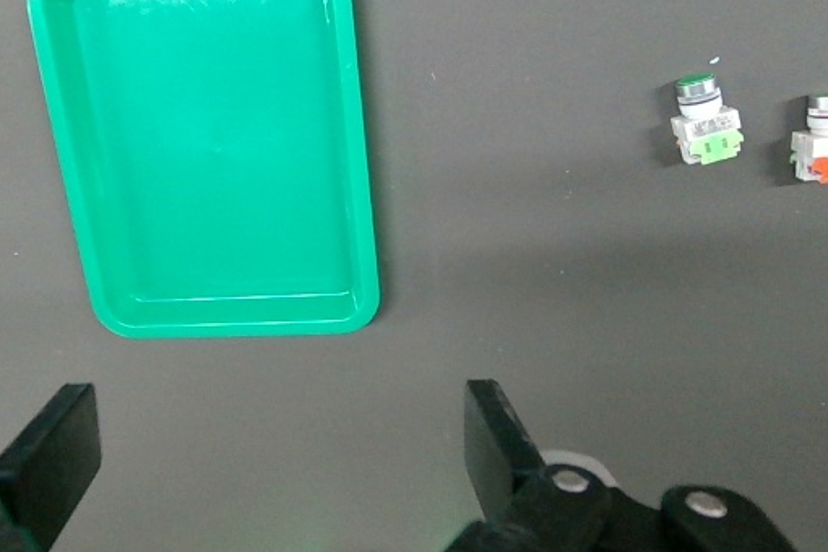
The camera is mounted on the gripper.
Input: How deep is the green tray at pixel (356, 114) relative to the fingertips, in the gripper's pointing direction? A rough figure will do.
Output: 13 inches
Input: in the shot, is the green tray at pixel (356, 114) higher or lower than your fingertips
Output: higher
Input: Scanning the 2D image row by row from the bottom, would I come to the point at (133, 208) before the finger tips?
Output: no
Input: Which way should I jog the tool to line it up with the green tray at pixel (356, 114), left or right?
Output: right
